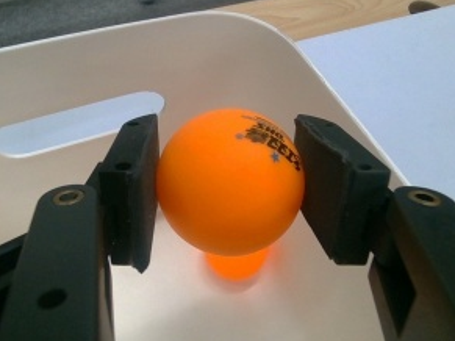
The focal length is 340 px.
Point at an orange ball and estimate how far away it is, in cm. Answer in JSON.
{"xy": [229, 171], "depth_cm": 9.3}
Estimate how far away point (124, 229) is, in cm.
8.5
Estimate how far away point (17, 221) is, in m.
0.197
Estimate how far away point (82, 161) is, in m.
0.186
